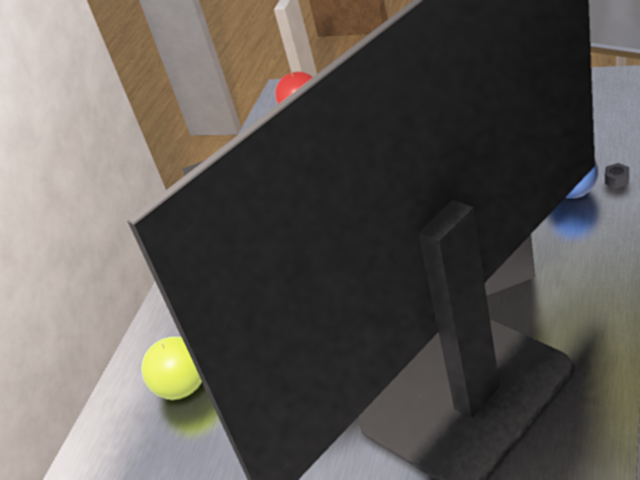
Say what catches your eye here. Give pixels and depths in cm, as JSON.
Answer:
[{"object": "monitor", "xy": [383, 241], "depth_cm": 85.9}]

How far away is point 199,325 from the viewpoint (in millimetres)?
717

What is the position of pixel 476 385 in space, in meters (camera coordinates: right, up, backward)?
(0.173, -0.160, -1.031)

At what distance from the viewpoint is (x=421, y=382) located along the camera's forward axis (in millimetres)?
1105

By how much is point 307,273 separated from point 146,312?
584 millimetres

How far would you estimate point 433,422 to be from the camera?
105.7 cm

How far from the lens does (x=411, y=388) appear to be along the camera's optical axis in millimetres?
1101

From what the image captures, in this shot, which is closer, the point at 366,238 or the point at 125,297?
the point at 366,238

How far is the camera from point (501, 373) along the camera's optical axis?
108.8 centimetres

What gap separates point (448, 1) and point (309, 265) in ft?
0.85

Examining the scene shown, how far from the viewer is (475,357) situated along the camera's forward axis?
3.306ft

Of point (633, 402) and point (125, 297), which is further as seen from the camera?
point (125, 297)

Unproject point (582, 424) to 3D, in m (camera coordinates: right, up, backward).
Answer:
(0.288, -0.202, -1.024)

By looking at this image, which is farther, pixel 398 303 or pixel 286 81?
pixel 286 81

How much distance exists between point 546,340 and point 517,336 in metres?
0.04

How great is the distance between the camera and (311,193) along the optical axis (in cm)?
76.2

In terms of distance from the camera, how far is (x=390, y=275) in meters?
0.89

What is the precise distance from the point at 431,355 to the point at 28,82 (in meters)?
0.88
